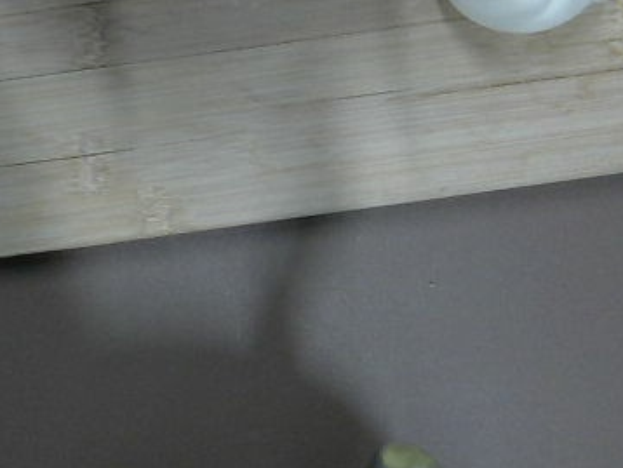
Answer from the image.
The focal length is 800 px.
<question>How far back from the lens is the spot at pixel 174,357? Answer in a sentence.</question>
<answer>Measured from the camera, the spot at pixel 174,357 is 32.1 cm away.</answer>
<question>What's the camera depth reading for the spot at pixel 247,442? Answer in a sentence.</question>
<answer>The spot at pixel 247,442 sits 33.2 cm from the camera.</answer>
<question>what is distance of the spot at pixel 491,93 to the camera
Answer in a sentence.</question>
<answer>Relative to the camera, the spot at pixel 491,93 sits at a depth of 29.5 cm.</answer>
